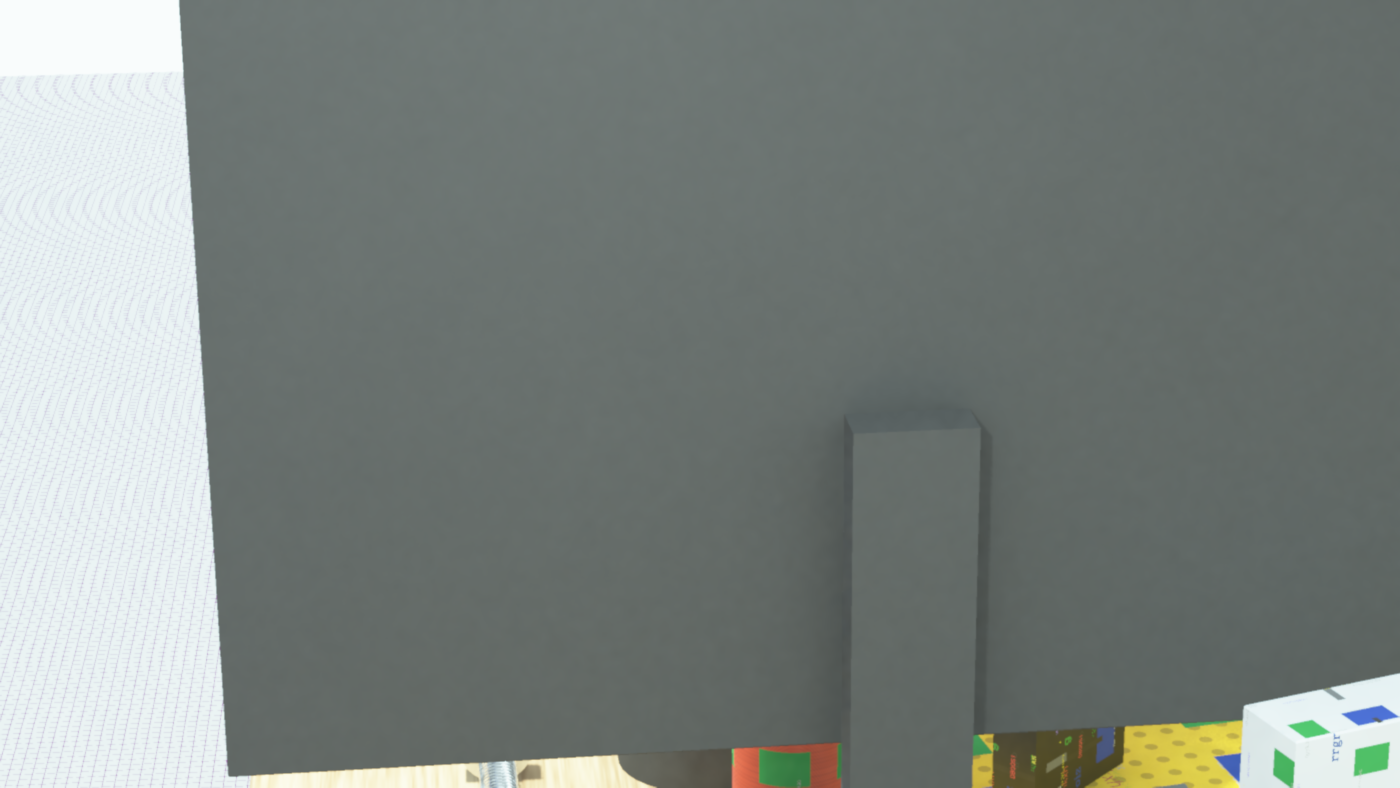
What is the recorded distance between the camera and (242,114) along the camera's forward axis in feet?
4.197

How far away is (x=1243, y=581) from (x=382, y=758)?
1.287 feet

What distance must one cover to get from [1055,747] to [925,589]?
274mm

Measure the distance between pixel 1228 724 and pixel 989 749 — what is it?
0.136m

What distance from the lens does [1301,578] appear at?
1.403 m

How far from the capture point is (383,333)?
51.85 inches

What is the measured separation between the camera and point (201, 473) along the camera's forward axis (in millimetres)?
4021

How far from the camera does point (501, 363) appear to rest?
1.327 metres

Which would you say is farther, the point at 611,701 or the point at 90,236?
the point at 90,236

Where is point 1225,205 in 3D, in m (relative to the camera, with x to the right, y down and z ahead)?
(0.226, -0.081, 1.340)

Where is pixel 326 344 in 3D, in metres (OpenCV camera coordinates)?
(-0.157, -0.021, 1.316)

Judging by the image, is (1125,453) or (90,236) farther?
(90,236)

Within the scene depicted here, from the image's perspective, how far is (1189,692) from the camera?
141.6 cm

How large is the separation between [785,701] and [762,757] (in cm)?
12.7

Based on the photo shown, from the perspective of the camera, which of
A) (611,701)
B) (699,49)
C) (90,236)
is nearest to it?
(699,49)

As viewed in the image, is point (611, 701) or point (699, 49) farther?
point (611, 701)

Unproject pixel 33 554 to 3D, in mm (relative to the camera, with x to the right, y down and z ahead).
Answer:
(-804, 193, 3765)

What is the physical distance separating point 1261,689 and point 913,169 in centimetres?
30.0

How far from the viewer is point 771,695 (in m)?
1.393

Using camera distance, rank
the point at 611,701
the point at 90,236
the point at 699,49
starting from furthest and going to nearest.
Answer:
the point at 90,236
the point at 611,701
the point at 699,49

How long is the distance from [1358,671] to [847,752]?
0.239 m

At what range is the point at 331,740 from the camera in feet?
4.514

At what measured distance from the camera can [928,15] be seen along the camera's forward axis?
4.258 ft
